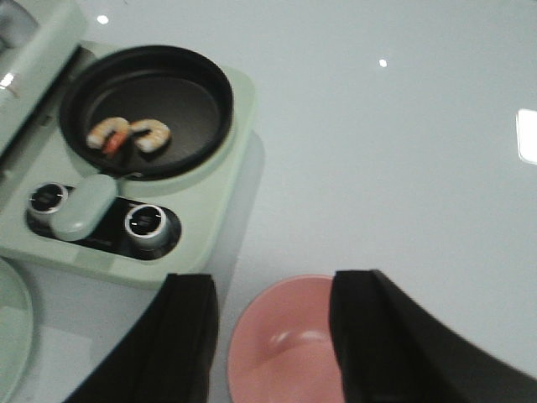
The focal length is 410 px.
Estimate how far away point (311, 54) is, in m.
0.575
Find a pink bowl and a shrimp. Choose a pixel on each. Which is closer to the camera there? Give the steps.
Pink bowl: pixel (280, 358), depth ≈ 33.4 cm
Shrimp: pixel (155, 138), depth ≈ 39.4 cm
Comparison: 33.4 < 39.4
Closer: pink bowl
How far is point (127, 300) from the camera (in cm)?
37.5
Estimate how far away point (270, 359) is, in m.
0.334
